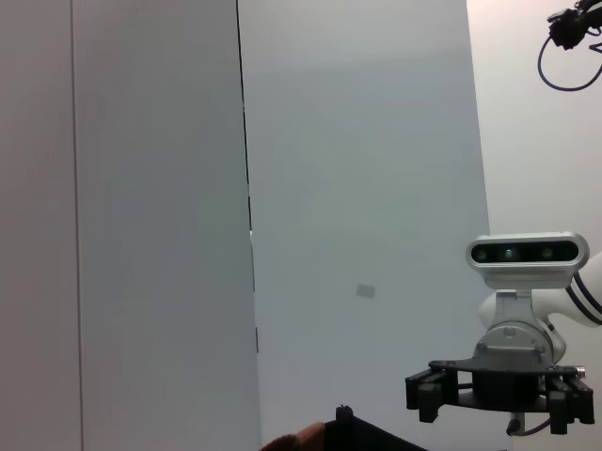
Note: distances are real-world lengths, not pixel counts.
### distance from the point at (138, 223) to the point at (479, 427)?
57.5 cm

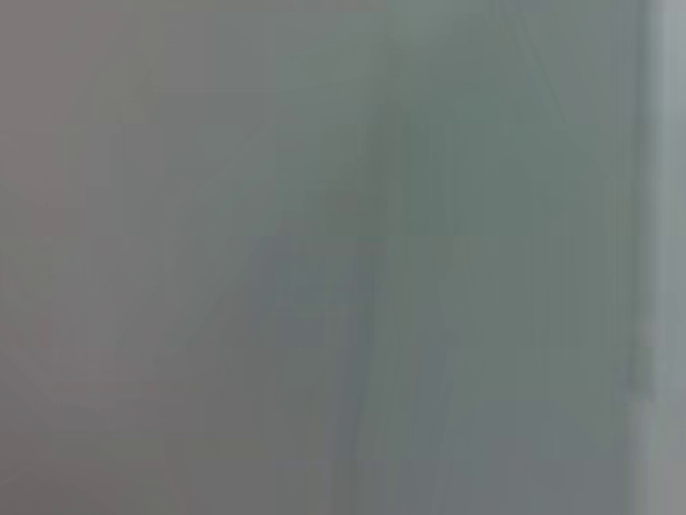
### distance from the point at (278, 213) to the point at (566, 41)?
33.3 cm

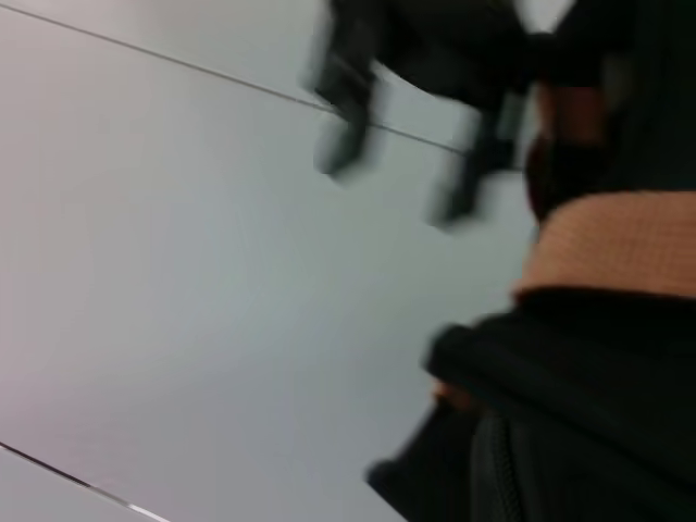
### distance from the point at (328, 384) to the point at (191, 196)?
19.7 cm

